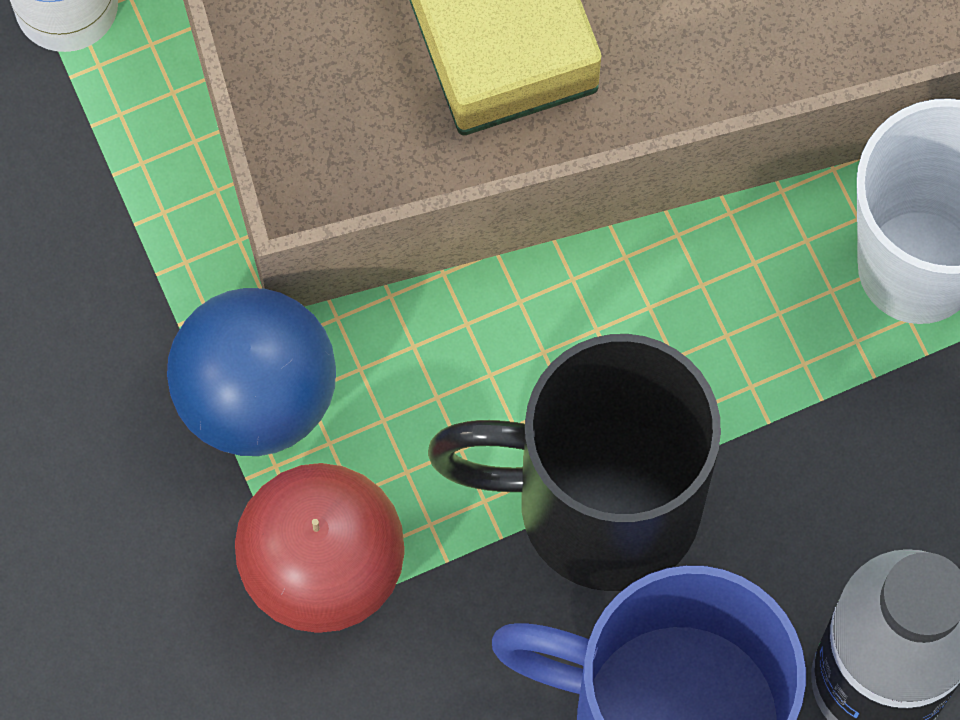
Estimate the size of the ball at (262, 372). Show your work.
Actual span ≈ 6.6 cm
Edges: (167, 372), (335, 372)
Span in pixels = 335 - 167 = 168 px
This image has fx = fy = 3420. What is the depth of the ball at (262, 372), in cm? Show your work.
Distance from the camera = focal length · actual span / span in pixels = 3420 · 6.6 / 168 = 134.4 cm
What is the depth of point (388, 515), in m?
1.322
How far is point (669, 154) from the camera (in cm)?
134.2
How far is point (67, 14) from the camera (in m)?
1.391
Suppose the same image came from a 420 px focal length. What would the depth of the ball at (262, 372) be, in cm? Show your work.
Distance from the camera = focal length · actual span / span in pixels = 420 · 6.6 / 168 = 16.5 cm
